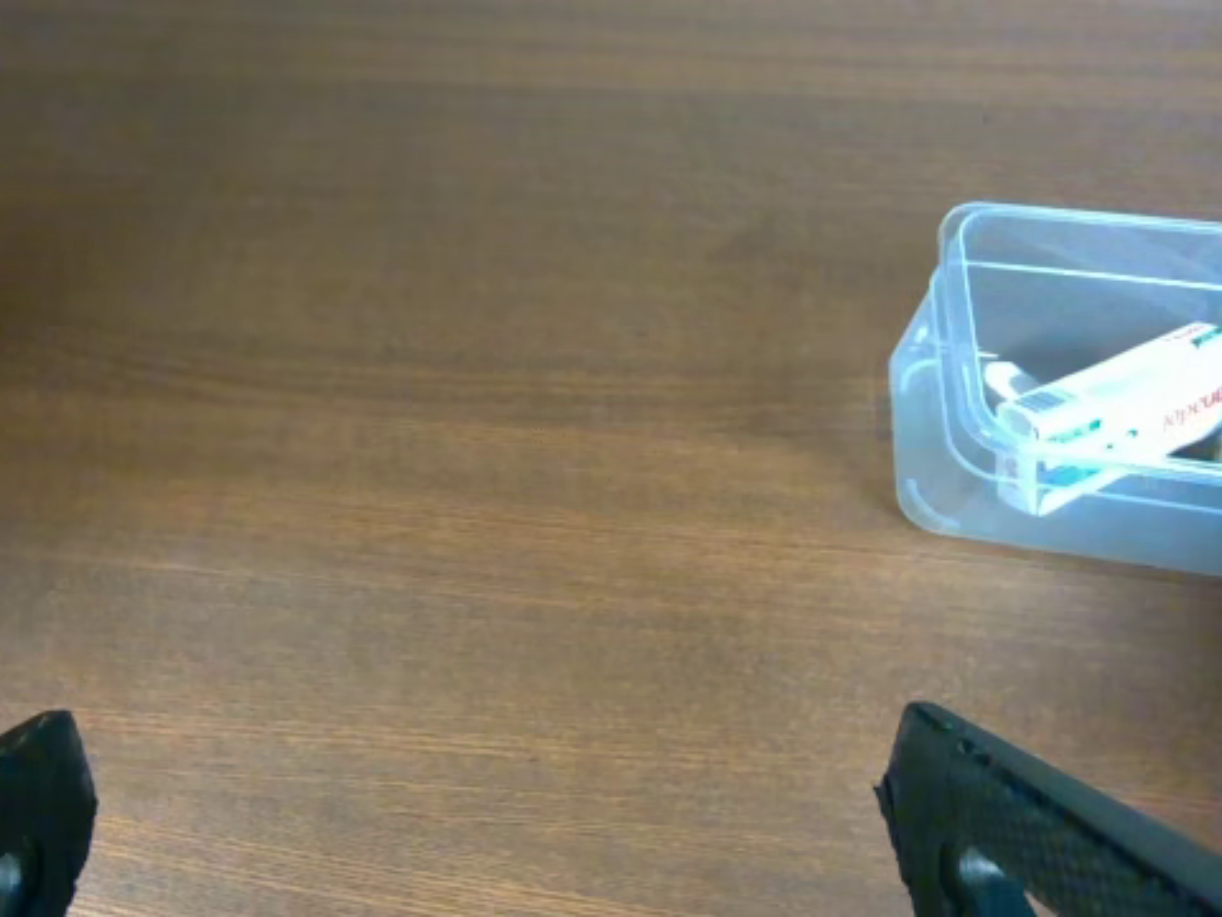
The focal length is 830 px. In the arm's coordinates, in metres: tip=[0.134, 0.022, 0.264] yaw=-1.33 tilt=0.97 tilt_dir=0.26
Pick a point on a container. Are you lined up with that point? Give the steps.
Container: pixel (1062, 284)
Spot straight below the gripper: (509, 875)
Error right in the picture ≈ 0.266 m
Error up in the picture ≈ 0.252 m
Picture right, in the arm's axes = (cos(yaw), sin(yaw)) = (cos(-1.33), sin(-1.33)) = (0.238, -0.971)
Picture up, in the arm's axes = (-sin(yaw), cos(yaw)) = (0.971, 0.238)
Move = error right × picture right + error up × picture up = 0.266 × (0.238, -0.971) + 0.252 × (0.971, 0.238) = (0.308, -0.198) m
New position = tip + move = (0.134, 0.022) + (0.308, -0.198) = (0.442, -0.176) m
Distance to move = √(0.308² + (-0.198)²) = 0.366 m
Lined up (within 0.02 m)? 0.366 ≥ 0.02, so no
